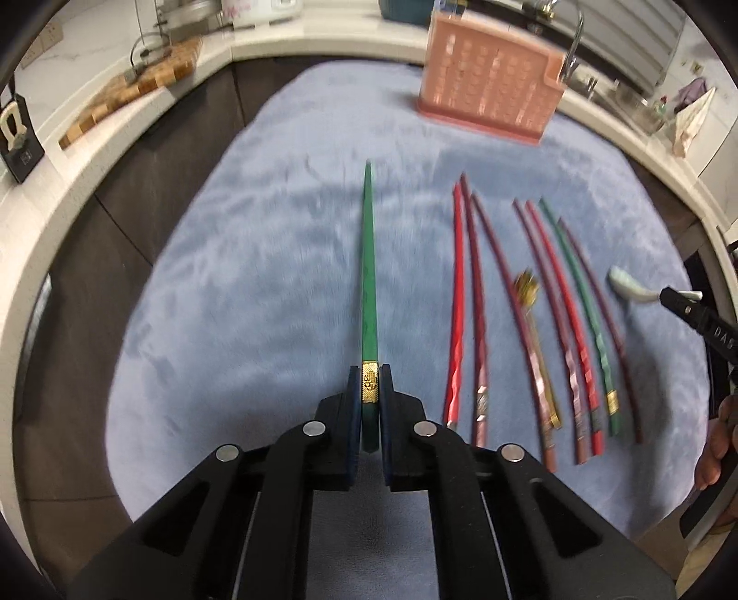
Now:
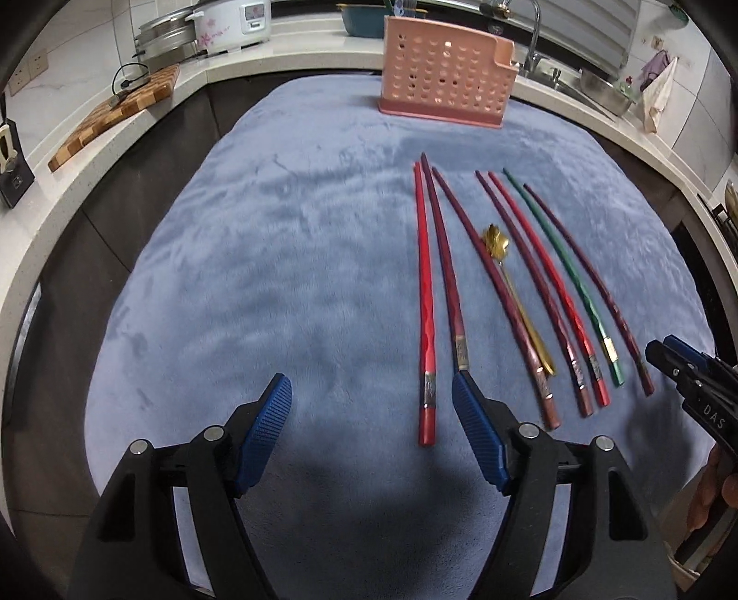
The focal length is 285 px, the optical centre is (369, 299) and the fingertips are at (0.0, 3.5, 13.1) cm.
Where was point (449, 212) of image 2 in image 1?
[486, 249]
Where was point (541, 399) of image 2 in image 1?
[544, 448]
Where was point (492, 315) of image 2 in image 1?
[514, 366]
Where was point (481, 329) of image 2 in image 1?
[503, 380]
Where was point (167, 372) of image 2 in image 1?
[196, 401]
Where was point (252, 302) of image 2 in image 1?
[285, 338]
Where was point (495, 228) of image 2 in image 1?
[528, 273]
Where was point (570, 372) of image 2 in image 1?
[574, 423]
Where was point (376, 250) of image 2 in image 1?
[412, 290]
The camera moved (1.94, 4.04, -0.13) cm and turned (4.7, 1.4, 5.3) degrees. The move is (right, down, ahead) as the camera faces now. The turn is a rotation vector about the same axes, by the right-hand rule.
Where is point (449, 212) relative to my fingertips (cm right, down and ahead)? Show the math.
Match in image 1: (486, 249)
Lens distortion: small
Without the rotation = (486, 249) rotated by (-4.7, -1.4, -5.3) degrees = (473, 263)
Disparity in y = 263 - 212 = 51 px
Pixels from centre = 263 - 299 = -36 px
Depth = (focal length × move down - pixels from centre × move ahead) / disparity = (285 × 4.04 - (-36) × (-0.13)) / 51 = (1151.4 - 4.68) / 51 = 1146.72 / 51 = 22.5 cm
Right of the camera ≈ 6.7 cm
Down from the camera ≈ -7.3 cm
From the fingertips = (right, down, depth) - fingertips = (6.7, -7.3, 22.5) - (0.0, 3.5, 13.1) = (6.7, -10.8, 9.4) cm
Would closing now pinch that exact spot? no
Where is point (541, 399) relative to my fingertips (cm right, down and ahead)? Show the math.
Match in image 1: (544, 448)
Lens distortion: too large to triangulate
Depth by eye ≈ 14.1 cm
Right of the camera ≈ 10.4 cm
Down from the camera ≈ 6.0 cm
From the fingertips = (right, down, depth) - fingertips = (10.4, 6.0, 14.1) - (0.0, 3.5, 13.1) = (10.4, 2.5, 1.0) cm
Would closing now pinch that exact spot? no
